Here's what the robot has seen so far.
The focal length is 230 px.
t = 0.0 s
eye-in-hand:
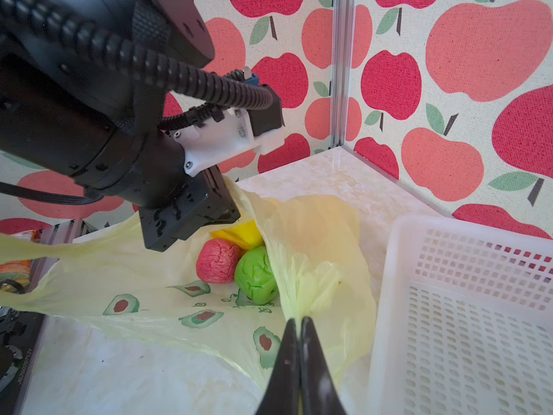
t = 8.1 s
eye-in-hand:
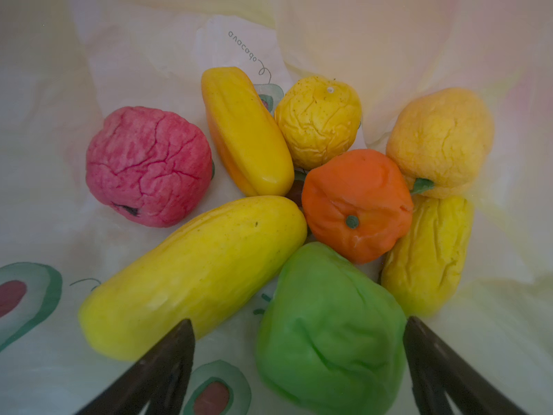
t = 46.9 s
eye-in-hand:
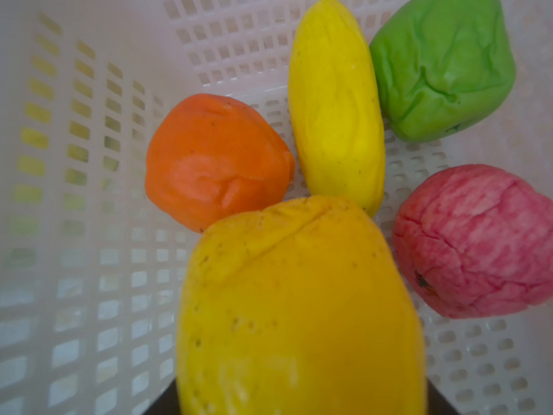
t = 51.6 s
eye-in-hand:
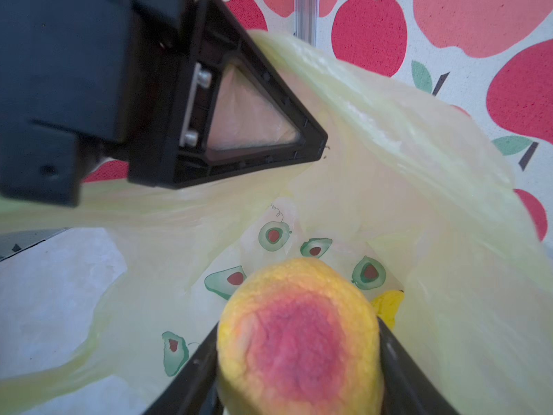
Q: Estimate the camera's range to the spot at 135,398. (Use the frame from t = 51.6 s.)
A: Around 283 millimeters.
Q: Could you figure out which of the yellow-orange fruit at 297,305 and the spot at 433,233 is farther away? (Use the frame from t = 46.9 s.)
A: It would be the spot at 433,233.
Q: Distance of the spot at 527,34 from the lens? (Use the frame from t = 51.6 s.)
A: 268 millimeters or so.
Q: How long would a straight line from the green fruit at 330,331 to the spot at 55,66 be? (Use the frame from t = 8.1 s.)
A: Best guess: 323 millimeters.
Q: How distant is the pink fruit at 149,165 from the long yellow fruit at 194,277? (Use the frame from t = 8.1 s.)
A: Approximately 64 millimeters.
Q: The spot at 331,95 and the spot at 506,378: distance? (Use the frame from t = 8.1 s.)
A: About 227 millimeters, straight-line.
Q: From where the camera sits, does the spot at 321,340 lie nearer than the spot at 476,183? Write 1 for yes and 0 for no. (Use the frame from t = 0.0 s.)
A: 1
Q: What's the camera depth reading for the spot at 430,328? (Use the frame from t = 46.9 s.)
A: I'd estimate 137 millimeters.
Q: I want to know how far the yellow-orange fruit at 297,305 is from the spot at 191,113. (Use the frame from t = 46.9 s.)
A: It's about 91 millimeters.
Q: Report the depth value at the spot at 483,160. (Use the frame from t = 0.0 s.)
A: 390 millimeters, roughly.
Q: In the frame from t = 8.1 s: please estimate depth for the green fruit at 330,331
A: About 101 millimeters from the camera.
